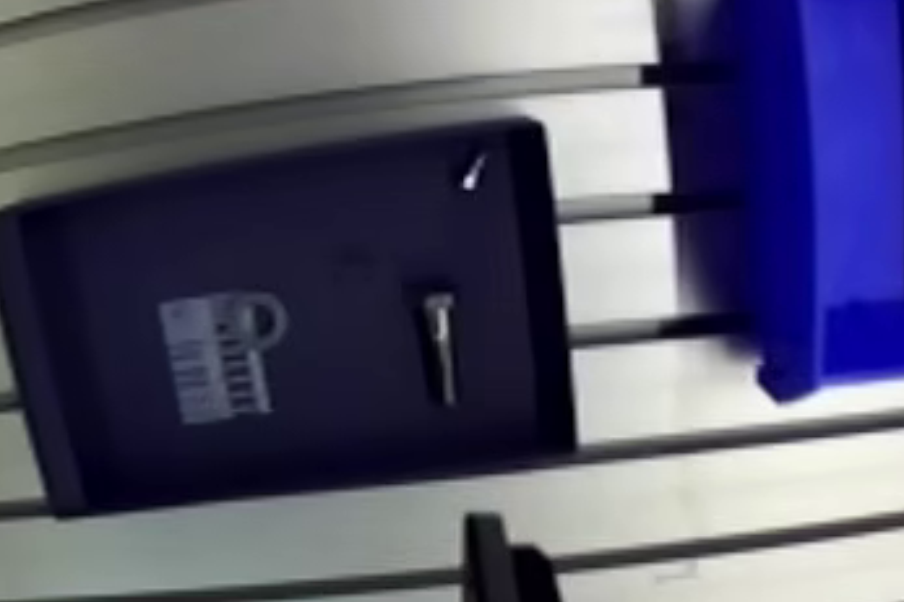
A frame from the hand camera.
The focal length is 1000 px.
Q1. Tell me the move, in the camera's own directions (left/right, up/down, forward/back), that brings the white barcode label at 220,324 to where the blue bin at 889,29 is.
a. 26.3cm right, 11.8cm up, 4.3cm back b. 26.3cm right, 11.8cm down, 4.3cm back c. 26.3cm left, 11.8cm down, 4.3cm back d. 26.3cm left, 11.8cm up, 4.3cm back
A1. a

Q2. Is the white barcode label narrow enough for the jaws at an opening of 3cm?
a. Yes b. No
A2. b

